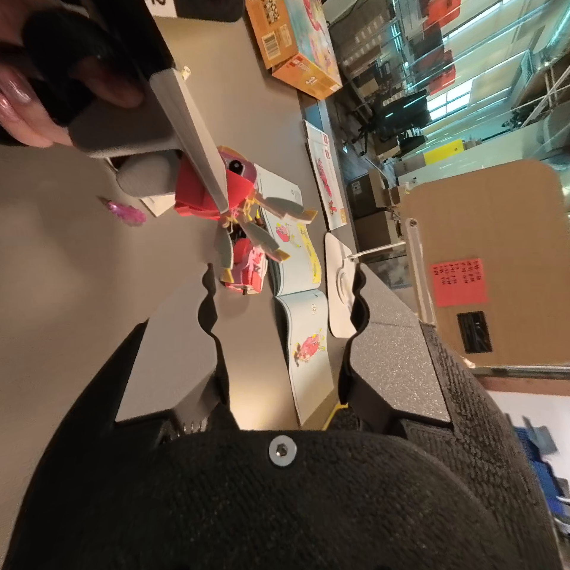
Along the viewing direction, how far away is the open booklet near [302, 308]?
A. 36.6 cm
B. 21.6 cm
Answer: A
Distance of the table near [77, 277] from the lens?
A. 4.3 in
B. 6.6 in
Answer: B
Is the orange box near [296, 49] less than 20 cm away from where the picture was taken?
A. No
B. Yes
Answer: A
